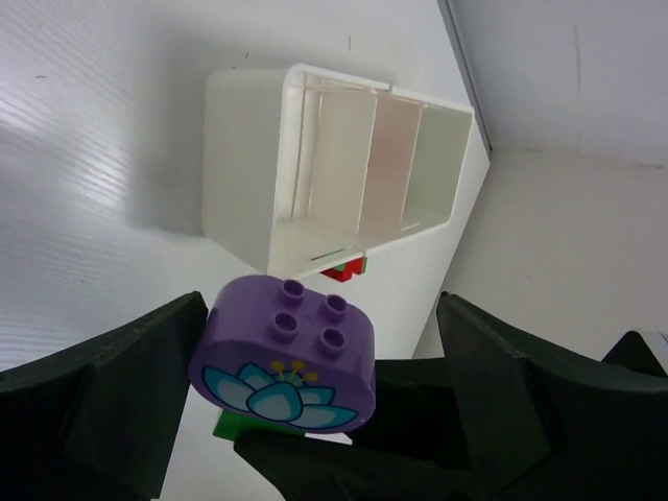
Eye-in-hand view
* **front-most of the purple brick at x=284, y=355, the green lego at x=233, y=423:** purple brick
